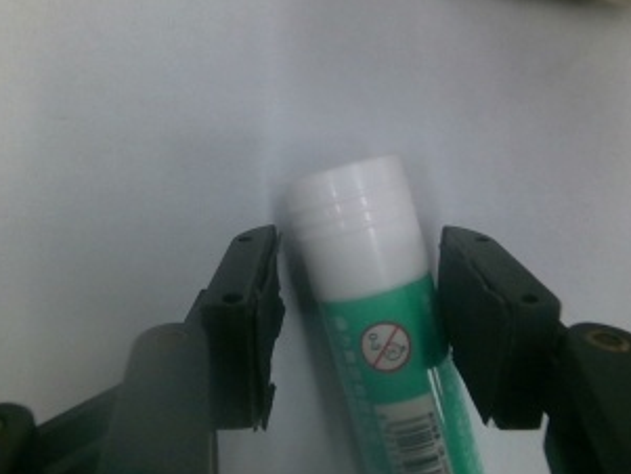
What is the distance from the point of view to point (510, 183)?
0.115m

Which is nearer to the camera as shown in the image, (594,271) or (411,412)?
(411,412)

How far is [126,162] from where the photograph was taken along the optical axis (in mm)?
105

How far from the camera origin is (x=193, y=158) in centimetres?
10.7

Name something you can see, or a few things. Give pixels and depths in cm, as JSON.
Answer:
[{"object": "glue stick", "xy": [378, 330], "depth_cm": 8.9}]

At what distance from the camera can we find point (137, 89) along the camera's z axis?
0.105 m

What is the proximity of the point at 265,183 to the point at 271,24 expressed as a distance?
0.038 meters

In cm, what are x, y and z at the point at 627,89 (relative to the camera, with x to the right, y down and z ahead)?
(8.1, -3.8, 11.7)

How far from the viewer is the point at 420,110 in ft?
0.366

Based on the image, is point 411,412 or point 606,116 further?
point 606,116

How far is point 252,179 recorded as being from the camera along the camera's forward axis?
0.108 m

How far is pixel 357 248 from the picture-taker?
8.8 cm

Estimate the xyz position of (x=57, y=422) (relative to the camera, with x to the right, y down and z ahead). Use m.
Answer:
(-0.034, 0.024, 0.059)

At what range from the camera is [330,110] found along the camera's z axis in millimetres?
109

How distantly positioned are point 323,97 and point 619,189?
0.081m

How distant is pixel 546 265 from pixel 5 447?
0.380 feet
